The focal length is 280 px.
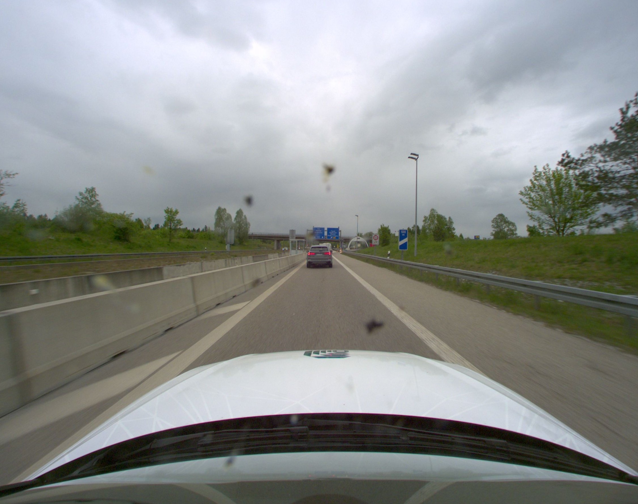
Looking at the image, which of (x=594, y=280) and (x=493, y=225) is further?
(x=493, y=225)

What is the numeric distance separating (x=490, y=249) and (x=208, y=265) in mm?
18748

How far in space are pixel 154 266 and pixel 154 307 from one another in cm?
739

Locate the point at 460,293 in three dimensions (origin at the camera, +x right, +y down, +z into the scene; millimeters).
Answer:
(4594, 1332, 8899)

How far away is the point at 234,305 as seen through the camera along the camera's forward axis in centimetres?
739

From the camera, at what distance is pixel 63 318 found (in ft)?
10.9

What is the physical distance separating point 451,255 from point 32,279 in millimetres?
22631

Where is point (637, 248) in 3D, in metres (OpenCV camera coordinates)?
(11.74, -0.14, 9.99)

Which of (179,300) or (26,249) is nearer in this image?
(179,300)

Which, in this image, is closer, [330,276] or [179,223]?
[330,276]

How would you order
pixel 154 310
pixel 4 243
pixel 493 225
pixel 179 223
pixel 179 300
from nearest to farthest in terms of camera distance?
1. pixel 154 310
2. pixel 179 300
3. pixel 4 243
4. pixel 179 223
5. pixel 493 225

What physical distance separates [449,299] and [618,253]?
809 cm

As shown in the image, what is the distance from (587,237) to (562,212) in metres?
11.3

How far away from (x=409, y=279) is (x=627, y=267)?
727cm

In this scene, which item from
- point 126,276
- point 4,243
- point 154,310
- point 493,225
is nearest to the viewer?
point 154,310

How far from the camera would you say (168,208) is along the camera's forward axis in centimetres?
5251

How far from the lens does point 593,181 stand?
1645 cm

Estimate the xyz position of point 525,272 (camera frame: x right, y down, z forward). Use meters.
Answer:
(9.34, 0.88, 12.36)

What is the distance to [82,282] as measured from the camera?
7.32 meters

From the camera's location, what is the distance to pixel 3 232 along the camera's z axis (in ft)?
85.3

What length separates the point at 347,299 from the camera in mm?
8021

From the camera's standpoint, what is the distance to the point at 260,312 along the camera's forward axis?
6608mm

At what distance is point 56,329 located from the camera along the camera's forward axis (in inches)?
126
